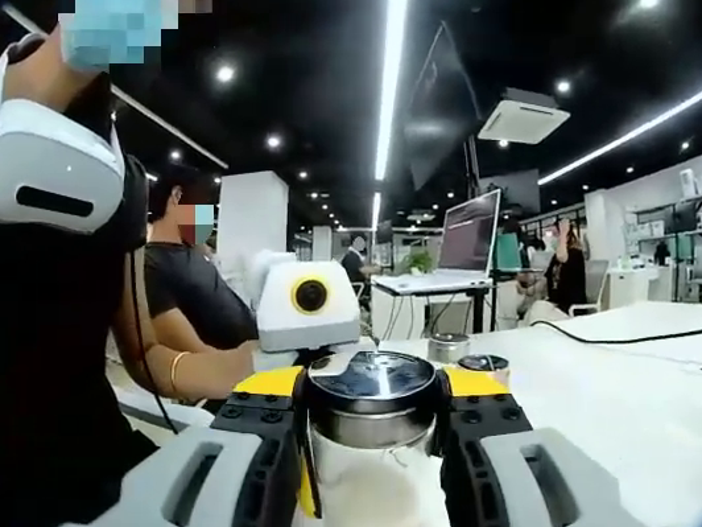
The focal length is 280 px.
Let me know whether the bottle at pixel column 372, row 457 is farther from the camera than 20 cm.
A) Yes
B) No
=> B) No
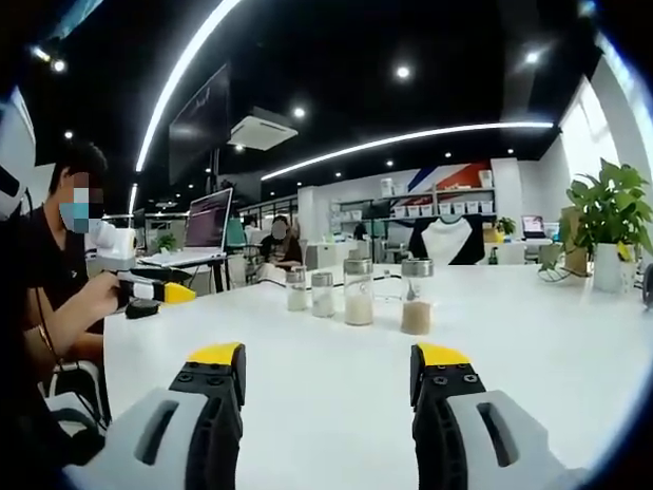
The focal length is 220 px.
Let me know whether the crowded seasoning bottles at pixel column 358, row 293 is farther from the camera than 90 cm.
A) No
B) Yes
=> A) No
